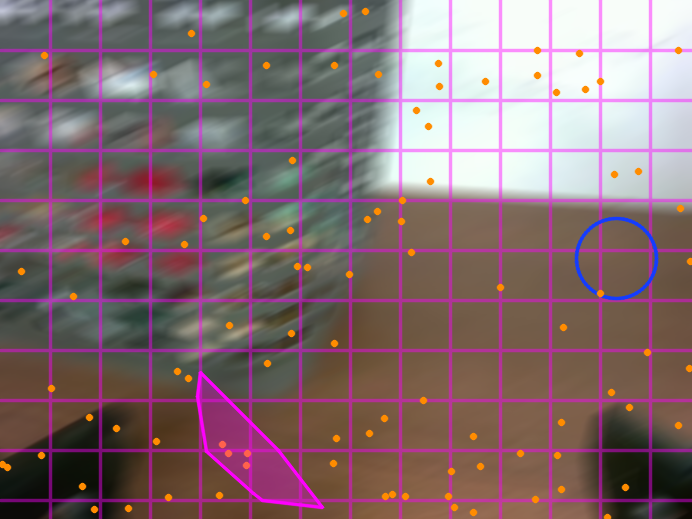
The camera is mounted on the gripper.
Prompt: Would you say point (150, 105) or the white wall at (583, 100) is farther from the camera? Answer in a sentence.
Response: The farther one is the white wall at (583, 100).

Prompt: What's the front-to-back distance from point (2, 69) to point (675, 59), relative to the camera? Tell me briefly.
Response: Approximately 30.5 cm.

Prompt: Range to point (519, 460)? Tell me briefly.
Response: About 27.7 cm.

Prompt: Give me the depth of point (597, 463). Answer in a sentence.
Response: That's 9.2 cm.

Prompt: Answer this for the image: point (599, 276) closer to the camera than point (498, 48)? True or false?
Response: True.

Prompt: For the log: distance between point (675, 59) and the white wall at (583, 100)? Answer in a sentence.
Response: I'd say 9.8 cm.

